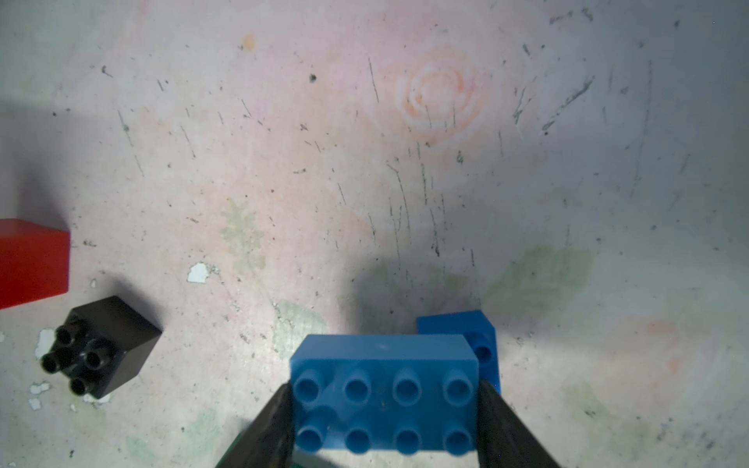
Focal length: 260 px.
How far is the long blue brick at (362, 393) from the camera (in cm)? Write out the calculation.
Actual size: about 5.4 cm
Endpoints: (293, 393), (476, 395)
Apparent size = sqrt((476 - 293)^2 + (395 - 393)^2) = 183 px
Depth = focal length * actual size / apparent size = 260 * 5.4 / 183 = 7.7 cm
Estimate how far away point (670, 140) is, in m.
0.113
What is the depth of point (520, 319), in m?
0.127
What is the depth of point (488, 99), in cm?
11.7
